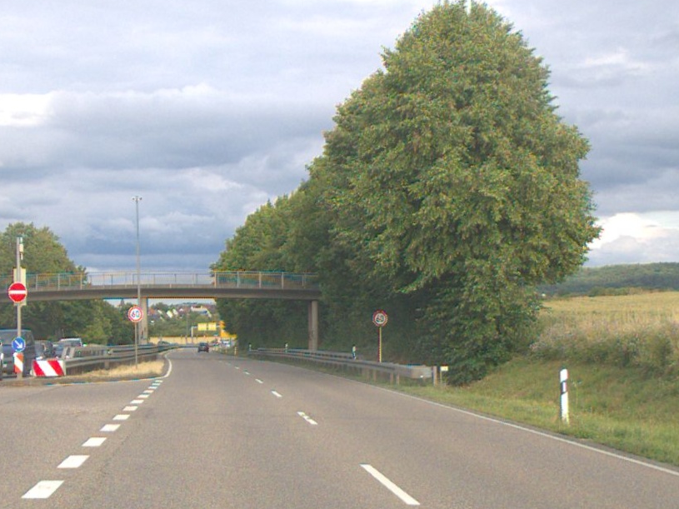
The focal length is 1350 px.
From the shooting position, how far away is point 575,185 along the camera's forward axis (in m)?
49.7

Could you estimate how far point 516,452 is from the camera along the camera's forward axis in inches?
736

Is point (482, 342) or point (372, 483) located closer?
point (372, 483)

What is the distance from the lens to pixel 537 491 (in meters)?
13.9

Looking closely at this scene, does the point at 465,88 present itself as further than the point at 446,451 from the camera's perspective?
Yes

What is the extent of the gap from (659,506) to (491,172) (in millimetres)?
34280

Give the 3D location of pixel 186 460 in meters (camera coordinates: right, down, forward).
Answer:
(-1.94, 2.47, 16.81)

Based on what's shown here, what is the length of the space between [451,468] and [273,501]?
415 cm

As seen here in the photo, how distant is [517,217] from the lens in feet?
155

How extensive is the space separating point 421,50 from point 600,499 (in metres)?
36.3

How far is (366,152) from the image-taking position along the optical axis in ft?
160

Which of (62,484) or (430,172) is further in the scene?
(430,172)

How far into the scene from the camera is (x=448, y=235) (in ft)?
156

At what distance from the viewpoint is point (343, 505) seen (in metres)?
12.4

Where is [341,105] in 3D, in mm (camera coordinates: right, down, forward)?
(90, -5812, 55799)

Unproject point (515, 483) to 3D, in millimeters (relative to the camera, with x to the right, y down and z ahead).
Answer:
(1905, 2374, 14694)

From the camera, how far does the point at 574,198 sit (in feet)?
159

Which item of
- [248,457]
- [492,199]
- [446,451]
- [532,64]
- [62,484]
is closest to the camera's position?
[62,484]

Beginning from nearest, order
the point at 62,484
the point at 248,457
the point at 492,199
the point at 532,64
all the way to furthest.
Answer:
the point at 62,484, the point at 248,457, the point at 492,199, the point at 532,64

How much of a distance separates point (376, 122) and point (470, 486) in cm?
3901

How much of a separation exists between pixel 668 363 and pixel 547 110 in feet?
74.8

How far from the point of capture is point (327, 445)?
19520mm

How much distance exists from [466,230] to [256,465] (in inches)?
1220
